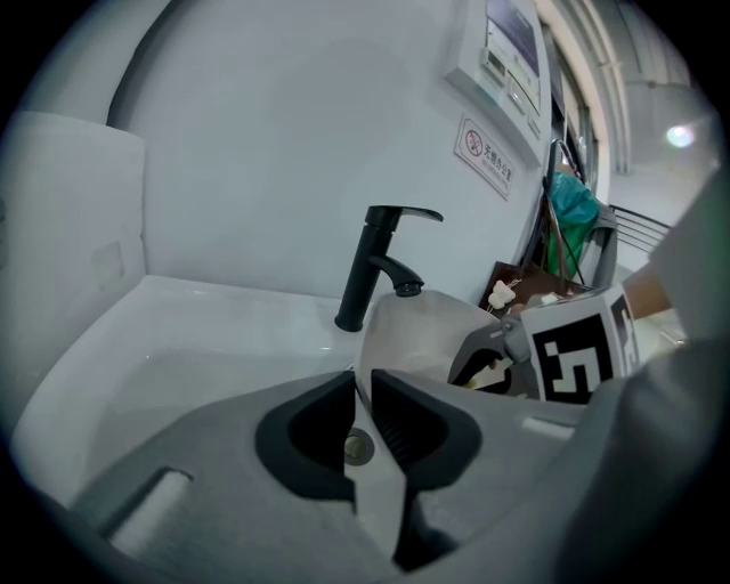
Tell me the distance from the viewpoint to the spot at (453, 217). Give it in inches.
The depth is 13.9 inches.
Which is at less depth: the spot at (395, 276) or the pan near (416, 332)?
That's the spot at (395, 276).
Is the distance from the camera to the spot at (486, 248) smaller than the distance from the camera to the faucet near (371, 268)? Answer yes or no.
No
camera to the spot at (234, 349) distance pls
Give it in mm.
162 millimetres, roughly.
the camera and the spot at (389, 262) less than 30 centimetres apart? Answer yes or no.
Yes
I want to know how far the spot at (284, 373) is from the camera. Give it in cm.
16.6 centimetres.
